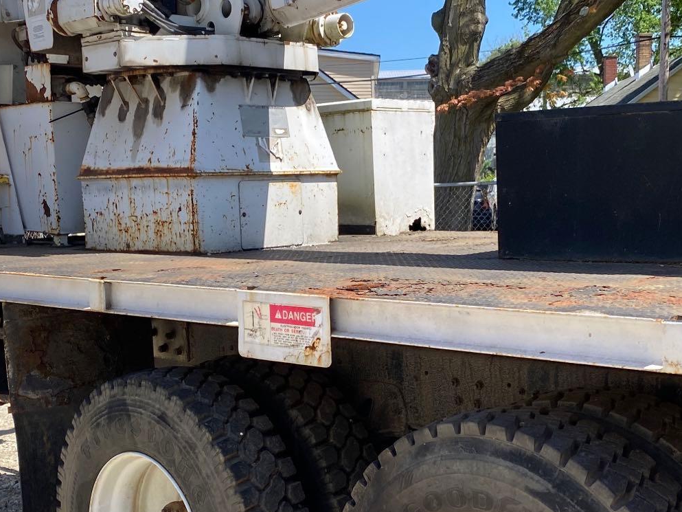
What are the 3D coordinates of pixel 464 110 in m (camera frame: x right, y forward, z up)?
(1.43, 12.39, 1.67)

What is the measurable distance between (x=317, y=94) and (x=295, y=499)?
2943 cm

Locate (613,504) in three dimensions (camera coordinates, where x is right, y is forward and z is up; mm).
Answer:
(605, 2355, -552)

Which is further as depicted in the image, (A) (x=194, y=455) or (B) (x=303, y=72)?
(B) (x=303, y=72)

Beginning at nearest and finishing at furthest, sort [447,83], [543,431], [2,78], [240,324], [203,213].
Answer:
[543,431] < [240,324] < [203,213] < [2,78] < [447,83]

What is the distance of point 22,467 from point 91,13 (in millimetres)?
2137

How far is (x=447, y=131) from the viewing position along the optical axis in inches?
492

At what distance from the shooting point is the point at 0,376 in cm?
511

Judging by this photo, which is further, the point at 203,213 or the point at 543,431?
the point at 203,213

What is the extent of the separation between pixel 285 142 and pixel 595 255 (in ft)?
7.08

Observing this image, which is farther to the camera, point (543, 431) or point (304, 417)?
point (304, 417)

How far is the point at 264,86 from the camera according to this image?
5410mm

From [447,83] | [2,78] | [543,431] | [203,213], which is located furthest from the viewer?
[447,83]

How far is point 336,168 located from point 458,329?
3132mm

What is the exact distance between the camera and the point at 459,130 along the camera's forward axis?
1247cm

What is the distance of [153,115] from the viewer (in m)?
5.22

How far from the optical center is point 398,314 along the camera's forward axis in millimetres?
2720

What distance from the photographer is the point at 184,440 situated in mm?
3471

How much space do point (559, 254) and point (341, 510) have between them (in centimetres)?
118

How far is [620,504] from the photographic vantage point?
2352mm

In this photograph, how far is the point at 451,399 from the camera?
10.8ft

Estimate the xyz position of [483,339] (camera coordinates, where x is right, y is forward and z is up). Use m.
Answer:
(0.34, 2.52, -0.20)

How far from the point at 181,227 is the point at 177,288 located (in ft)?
5.65
